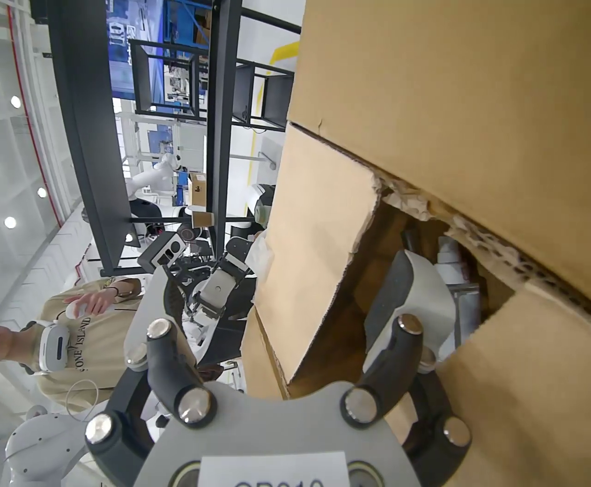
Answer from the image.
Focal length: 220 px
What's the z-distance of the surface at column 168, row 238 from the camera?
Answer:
0.33 m.
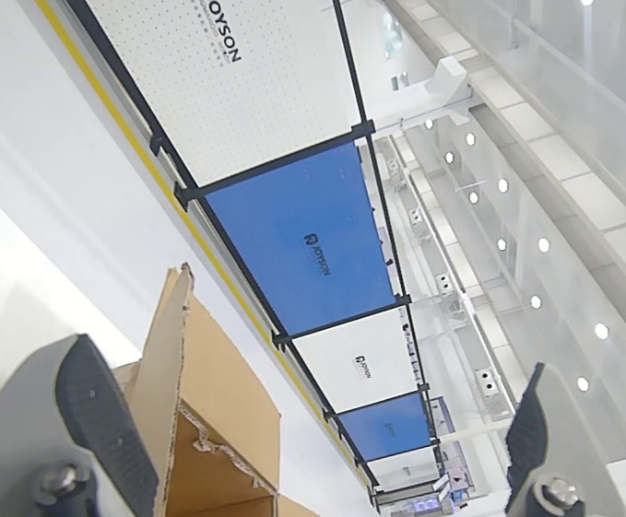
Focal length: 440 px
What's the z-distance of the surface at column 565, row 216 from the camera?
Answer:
8.93 m.
